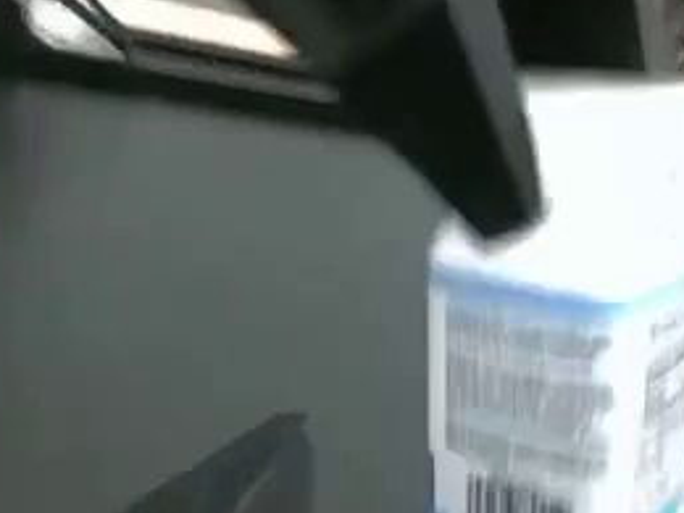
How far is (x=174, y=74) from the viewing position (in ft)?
2.04

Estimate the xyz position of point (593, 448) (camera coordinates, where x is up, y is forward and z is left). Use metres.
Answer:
(-0.029, 0.124, -0.038)

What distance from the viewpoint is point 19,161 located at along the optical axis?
1.631 feet

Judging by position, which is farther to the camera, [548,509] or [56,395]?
[56,395]

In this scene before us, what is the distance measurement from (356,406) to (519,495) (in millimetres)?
278

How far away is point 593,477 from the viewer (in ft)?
0.41

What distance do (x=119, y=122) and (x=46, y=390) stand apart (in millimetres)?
253

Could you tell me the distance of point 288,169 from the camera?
58.7 centimetres

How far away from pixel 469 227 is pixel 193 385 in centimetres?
27.9

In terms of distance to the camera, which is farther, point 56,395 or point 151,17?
point 151,17

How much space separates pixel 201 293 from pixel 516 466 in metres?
0.33

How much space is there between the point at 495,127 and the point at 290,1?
0.121 feet

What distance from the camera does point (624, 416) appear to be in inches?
4.90

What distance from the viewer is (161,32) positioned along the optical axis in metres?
0.67

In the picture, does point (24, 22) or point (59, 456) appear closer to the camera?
point (59, 456)

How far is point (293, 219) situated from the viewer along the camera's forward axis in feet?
1.75

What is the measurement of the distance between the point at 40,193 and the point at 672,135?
0.41 metres

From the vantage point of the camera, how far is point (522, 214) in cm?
12.5

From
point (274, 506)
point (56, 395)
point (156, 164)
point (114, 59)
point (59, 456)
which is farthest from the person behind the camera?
point (114, 59)

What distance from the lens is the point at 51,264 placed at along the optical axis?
43.1 centimetres

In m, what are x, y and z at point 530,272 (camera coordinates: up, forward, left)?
(-0.002, 0.124, -0.028)

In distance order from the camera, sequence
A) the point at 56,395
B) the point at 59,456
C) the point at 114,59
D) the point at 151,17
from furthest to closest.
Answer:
the point at 151,17
the point at 114,59
the point at 56,395
the point at 59,456

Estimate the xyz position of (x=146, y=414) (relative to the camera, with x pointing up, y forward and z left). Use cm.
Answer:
(-6.7, 36.7, 8.2)
